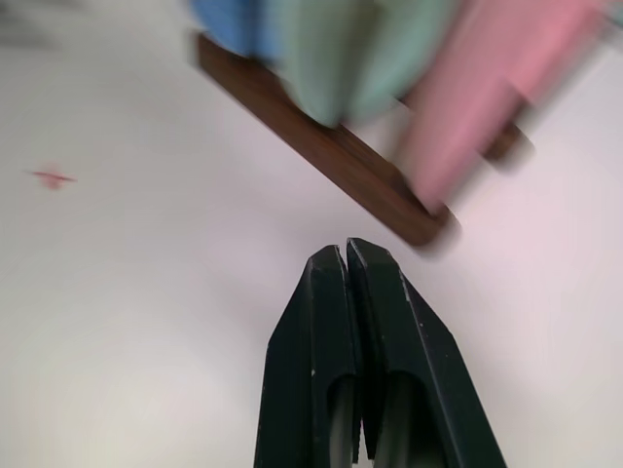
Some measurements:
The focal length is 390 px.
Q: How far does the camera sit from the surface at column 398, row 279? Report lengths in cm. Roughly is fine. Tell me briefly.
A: It's 7 cm away.
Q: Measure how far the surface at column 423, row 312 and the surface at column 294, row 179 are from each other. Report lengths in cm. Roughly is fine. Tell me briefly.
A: That's roughly 17 cm.
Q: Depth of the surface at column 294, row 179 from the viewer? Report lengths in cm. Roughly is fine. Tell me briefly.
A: It's 24 cm away.
